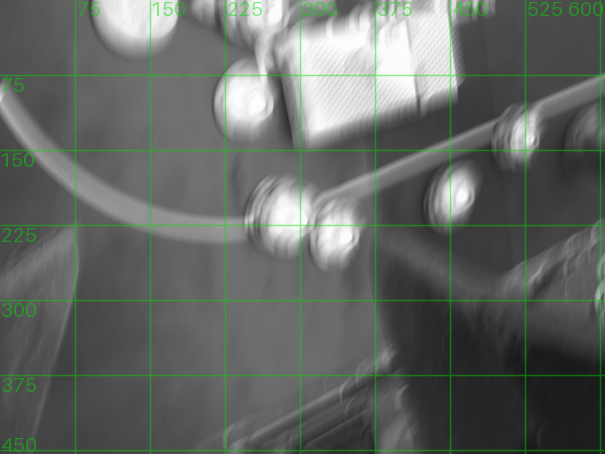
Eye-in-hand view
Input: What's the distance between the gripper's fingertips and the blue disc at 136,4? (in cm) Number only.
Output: 18
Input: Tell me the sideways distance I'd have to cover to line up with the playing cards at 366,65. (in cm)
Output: right 9
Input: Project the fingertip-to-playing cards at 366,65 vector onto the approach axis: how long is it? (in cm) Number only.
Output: 18
